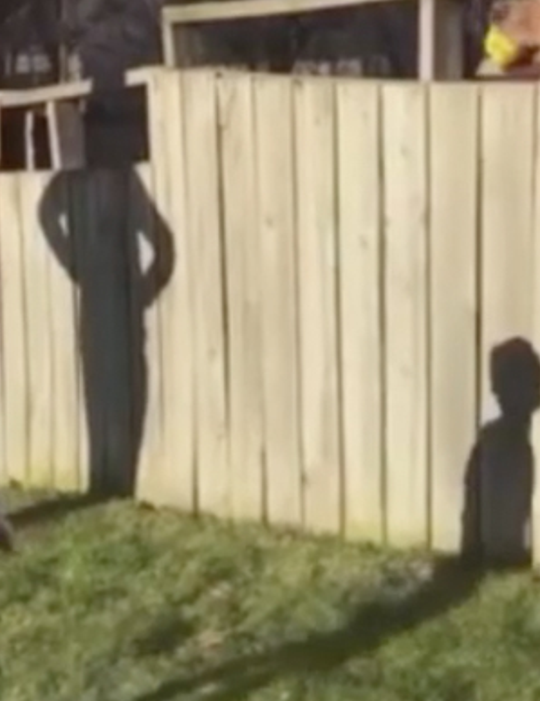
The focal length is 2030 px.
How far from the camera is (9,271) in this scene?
739 cm

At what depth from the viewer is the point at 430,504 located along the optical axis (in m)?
6.17

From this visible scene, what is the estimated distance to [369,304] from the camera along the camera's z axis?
621 centimetres

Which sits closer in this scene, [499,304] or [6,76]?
[499,304]

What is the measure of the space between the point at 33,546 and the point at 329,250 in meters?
1.35

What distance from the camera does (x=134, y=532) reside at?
6631 mm

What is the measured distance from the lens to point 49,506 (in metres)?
7.09

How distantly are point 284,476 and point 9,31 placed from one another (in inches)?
332

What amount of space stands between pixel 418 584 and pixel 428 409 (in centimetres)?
55

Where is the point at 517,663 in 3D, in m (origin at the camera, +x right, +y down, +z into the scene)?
(0.62, 0.79, 5.10)

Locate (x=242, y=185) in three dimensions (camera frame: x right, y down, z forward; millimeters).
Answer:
(-86, -527, 6488)

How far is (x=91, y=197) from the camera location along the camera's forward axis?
7.02 metres

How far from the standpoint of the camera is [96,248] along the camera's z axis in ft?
23.1

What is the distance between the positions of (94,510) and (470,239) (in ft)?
5.92

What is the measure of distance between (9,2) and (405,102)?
8804mm

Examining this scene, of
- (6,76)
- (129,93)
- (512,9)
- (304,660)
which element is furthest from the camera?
(6,76)

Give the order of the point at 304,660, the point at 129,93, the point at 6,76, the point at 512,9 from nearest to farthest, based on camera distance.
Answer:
1. the point at 304,660
2. the point at 512,9
3. the point at 129,93
4. the point at 6,76

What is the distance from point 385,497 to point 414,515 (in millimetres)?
116

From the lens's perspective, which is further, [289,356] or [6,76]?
[6,76]

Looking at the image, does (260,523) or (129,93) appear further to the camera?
(129,93)

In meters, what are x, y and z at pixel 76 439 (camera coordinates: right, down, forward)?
(-0.69, 0.32, 7.25)

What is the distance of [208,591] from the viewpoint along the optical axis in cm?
593

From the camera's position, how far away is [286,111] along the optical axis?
20.8 ft
